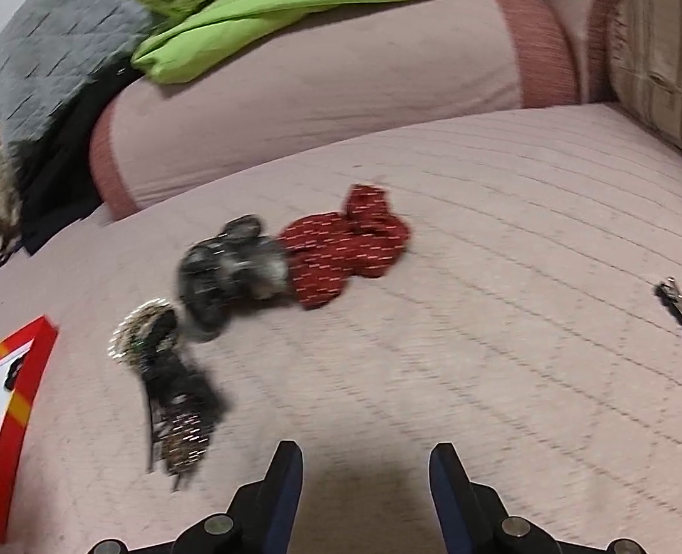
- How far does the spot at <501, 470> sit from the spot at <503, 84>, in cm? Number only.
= 49.5
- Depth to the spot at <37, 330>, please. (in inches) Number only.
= 14.2
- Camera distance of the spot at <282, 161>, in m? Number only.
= 0.506
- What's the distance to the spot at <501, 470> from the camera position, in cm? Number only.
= 14.6
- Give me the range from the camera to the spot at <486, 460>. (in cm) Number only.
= 15.2
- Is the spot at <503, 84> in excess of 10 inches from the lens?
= yes
